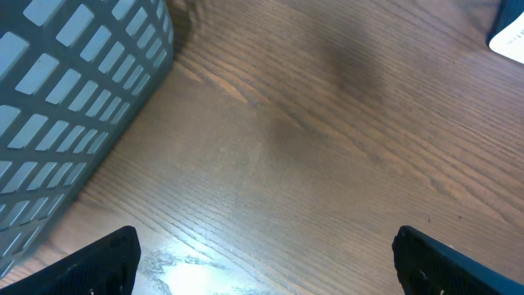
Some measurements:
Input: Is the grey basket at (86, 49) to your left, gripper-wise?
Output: Yes
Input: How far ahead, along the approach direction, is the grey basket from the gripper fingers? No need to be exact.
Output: 117 mm
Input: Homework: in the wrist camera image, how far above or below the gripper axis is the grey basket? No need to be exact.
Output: 54 mm up
